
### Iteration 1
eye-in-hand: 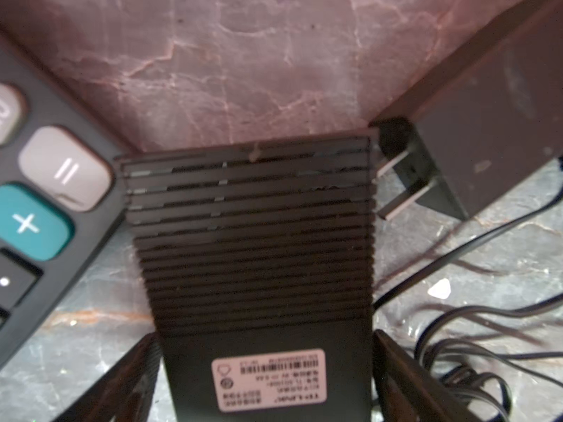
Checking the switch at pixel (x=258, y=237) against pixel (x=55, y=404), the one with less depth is the switch at pixel (x=258, y=237).
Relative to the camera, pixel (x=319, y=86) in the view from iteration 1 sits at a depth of 8.2 cm.

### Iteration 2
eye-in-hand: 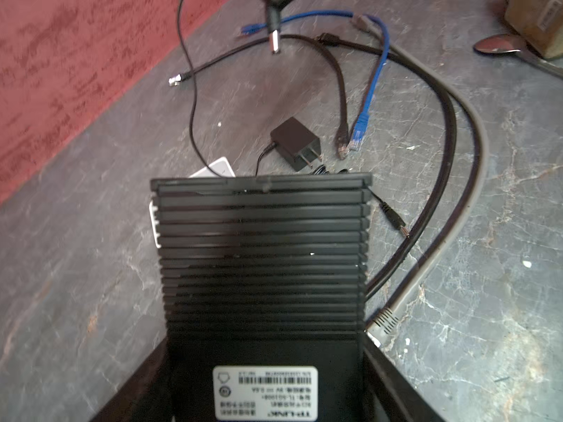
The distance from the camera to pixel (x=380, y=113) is 28.3 cm.
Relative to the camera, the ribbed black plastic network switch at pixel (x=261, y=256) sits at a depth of 7.0 cm.

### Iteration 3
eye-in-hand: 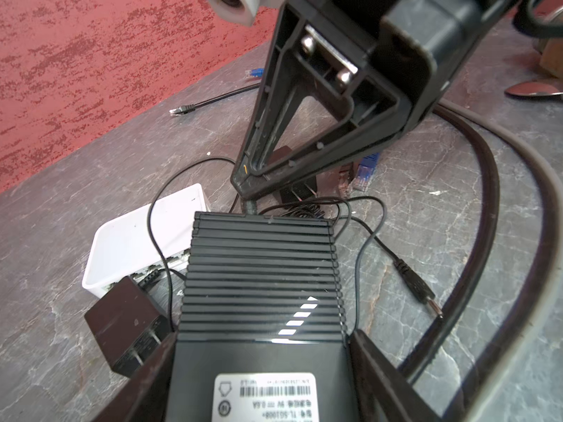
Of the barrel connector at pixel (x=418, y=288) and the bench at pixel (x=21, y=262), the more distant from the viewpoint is the bench.
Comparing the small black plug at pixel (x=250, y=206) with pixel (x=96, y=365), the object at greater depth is pixel (x=96, y=365).

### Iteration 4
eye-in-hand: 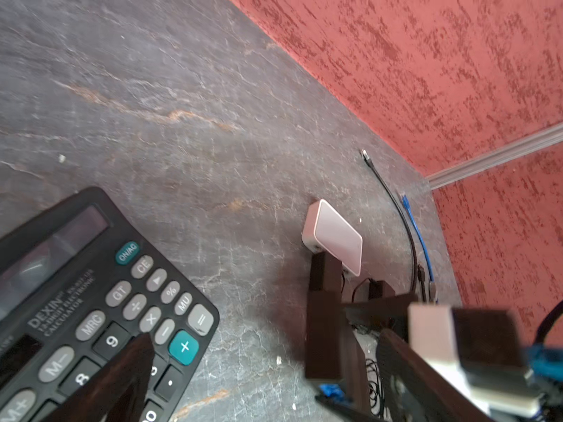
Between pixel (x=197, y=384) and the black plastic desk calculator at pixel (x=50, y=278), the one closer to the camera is the black plastic desk calculator at pixel (x=50, y=278).
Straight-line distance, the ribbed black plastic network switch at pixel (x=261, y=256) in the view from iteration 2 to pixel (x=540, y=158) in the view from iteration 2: 27.6 cm.
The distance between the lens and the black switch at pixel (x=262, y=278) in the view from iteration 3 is 9.5 cm.
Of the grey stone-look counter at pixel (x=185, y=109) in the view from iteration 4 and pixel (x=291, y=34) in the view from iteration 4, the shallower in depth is the grey stone-look counter at pixel (x=185, y=109) in the view from iteration 4.
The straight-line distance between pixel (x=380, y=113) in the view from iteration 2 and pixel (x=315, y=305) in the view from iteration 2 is 27.0 cm.
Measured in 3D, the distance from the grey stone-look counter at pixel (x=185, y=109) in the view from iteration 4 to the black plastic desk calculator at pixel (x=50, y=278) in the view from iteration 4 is 20.3 cm.
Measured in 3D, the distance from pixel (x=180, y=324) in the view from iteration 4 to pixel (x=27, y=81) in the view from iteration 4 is 21.6 cm.
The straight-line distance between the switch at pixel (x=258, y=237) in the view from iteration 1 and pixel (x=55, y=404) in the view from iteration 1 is 13.2 cm.
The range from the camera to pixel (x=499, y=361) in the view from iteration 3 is 11.9 cm.
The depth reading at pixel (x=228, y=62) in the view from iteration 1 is 7.8 cm.
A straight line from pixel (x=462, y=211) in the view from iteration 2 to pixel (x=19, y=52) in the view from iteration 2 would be 62.8 cm long.
